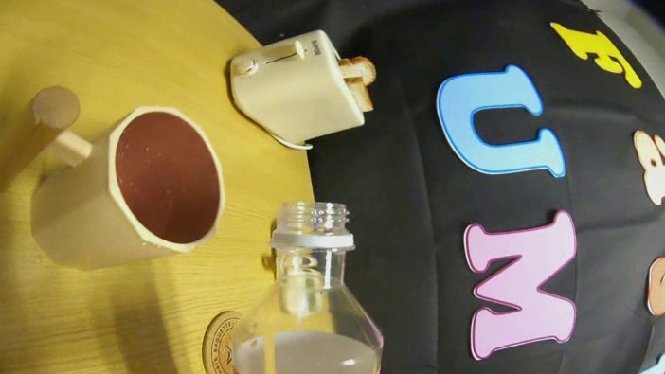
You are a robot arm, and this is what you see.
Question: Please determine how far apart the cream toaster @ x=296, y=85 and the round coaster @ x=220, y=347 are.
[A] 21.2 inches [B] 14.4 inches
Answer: [B] 14.4 inches

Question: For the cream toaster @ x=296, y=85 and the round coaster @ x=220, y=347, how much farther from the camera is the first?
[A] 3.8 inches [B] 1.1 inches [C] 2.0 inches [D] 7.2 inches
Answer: [D] 7.2 inches

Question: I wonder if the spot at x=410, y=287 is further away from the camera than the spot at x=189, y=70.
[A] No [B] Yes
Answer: [B] Yes

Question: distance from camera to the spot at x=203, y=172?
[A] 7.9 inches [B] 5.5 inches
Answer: [B] 5.5 inches

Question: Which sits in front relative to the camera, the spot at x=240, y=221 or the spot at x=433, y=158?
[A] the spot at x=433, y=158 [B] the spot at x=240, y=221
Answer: [B] the spot at x=240, y=221

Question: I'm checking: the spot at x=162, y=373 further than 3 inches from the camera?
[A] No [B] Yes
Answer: [B] Yes

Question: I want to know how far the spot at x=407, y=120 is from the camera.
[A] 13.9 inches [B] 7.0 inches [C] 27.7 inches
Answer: [C] 27.7 inches

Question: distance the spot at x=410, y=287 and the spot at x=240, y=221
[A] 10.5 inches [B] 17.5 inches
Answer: [B] 17.5 inches

